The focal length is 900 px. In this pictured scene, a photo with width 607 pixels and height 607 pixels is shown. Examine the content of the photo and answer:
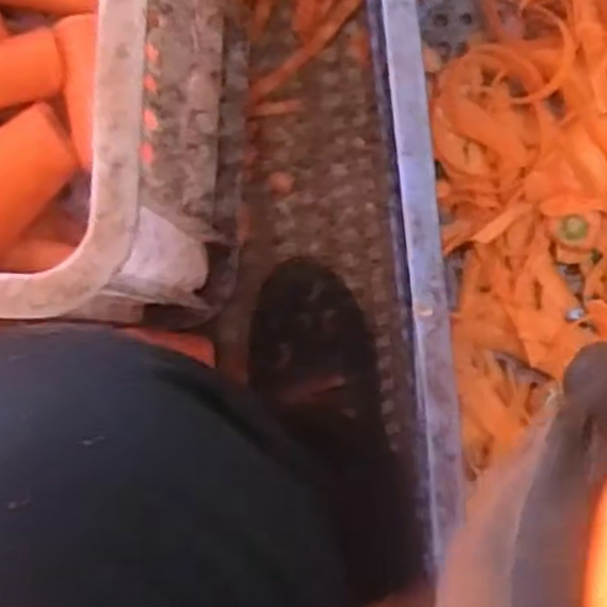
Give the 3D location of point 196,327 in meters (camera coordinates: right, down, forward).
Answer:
(-0.073, 0.018, 0.656)

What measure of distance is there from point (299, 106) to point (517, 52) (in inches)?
6.36

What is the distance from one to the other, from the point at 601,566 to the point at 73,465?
0.481 feet

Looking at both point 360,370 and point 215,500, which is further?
point 360,370

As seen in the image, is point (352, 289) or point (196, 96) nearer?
point (196, 96)

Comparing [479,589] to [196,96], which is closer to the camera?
[479,589]

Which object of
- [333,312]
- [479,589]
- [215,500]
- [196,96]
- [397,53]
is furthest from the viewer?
[333,312]

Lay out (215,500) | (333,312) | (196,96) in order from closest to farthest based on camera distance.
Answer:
(215,500)
(196,96)
(333,312)

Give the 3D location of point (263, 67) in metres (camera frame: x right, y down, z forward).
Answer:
(-0.026, -0.168, 0.671)

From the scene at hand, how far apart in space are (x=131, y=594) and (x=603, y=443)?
0.14 m

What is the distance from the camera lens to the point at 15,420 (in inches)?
9.83

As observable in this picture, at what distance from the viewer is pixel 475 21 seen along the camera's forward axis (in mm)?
658

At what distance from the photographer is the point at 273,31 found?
671 mm

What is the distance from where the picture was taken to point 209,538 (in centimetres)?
26.7

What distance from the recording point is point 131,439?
26.3cm

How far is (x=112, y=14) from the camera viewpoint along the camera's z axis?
391mm

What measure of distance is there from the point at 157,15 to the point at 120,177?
133 mm

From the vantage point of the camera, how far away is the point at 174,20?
1.612 feet

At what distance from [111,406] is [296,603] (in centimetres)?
8.2

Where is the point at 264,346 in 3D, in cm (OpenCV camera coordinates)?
(-2.5, 3.0, 62.0)

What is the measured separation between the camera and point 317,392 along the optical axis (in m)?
0.61

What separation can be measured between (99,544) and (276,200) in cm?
43.5

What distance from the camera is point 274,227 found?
0.67 meters
